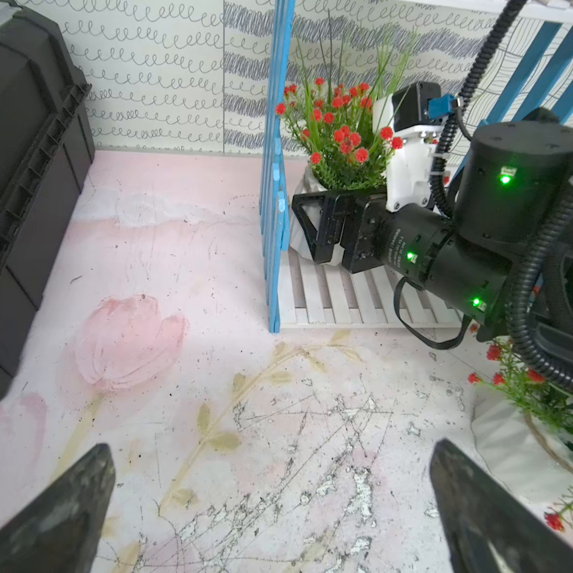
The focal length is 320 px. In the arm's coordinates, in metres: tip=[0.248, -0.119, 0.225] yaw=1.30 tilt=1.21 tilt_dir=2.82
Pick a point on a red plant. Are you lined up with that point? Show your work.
Red plant: at (342, 132)
Going straight down, the gripper lands at: (240, 541)
Error right in the picture ≈ 0.058 m
Error up in the picture ≈ 0.230 m
Picture right, in the arm's axes = (cos(yaw), sin(yaw)) = (cos(1.30), sin(1.30)) = (0.267, 0.964)
Picture up, in the arm's axes = (-sin(yaw), cos(yaw)) = (-0.964, 0.267)
Move = error right * picture right + error up * picture up = 0.058 * (0.267, 0.964) + 0.230 * (-0.964, 0.267) = (-0.206, 0.117) m
New position = tip + move = (0.248, -0.119) + (-0.206, 0.117) = (0.042, -0.002) m
Distance to move = sqrt((-0.206)^2 + 0.117^2) = 0.237 m
Lined up (within 0.02 m)? 0.237 >= 0.02, so no
